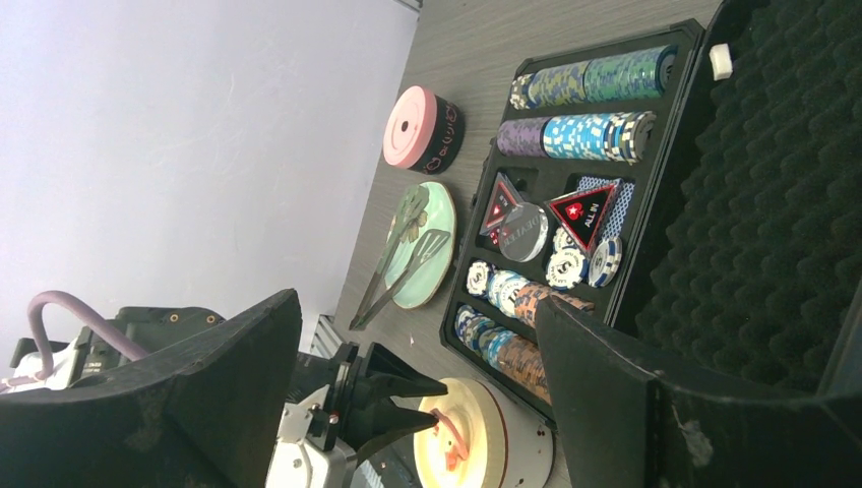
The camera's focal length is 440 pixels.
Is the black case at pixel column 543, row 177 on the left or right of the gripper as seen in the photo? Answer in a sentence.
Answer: To reach the black case at pixel column 543, row 177, the hand has to go right.
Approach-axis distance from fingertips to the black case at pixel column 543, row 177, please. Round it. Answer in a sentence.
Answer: For the fingertips to be even with the black case at pixel column 543, row 177, the arm must advance 24 cm.
